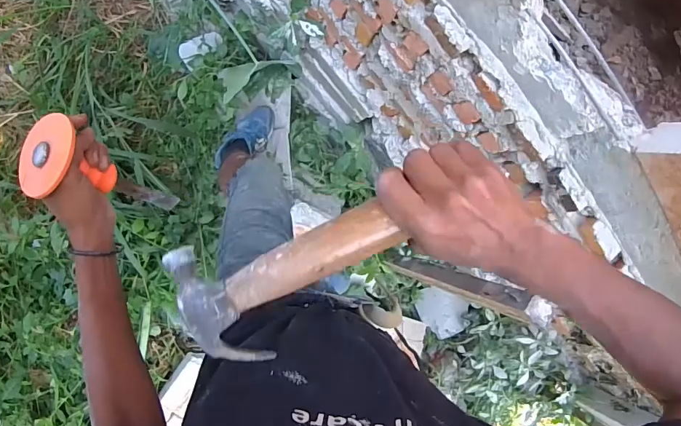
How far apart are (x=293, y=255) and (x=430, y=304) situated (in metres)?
1.362

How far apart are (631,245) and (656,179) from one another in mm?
176

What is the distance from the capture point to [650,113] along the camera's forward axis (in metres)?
0.792

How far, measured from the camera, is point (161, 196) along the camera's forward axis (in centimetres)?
49.7

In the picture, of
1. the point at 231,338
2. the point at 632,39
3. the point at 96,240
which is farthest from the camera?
the point at 632,39

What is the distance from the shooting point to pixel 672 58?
805 millimetres

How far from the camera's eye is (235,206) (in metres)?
0.700

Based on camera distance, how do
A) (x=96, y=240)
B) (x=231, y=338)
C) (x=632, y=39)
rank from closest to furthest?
(x=96, y=240) → (x=231, y=338) → (x=632, y=39)

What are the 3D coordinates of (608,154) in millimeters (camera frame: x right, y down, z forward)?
(388, -90, 564)

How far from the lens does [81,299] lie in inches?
13.93

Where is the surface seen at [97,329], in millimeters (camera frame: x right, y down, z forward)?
(-222, 101, 350)

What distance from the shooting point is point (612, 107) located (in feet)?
1.759

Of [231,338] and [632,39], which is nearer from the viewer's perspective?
[231,338]

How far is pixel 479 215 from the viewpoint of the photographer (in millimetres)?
288

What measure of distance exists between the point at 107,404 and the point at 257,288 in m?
0.199

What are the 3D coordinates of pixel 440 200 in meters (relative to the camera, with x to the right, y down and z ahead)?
(0.064, -0.008, 0.284)

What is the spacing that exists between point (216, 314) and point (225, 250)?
0.354m

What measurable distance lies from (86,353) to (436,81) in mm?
680

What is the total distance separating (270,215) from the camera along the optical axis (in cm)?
69.6

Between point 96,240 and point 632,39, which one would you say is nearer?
point 96,240

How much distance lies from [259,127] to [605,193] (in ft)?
3.168

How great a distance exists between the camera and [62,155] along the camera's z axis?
316mm
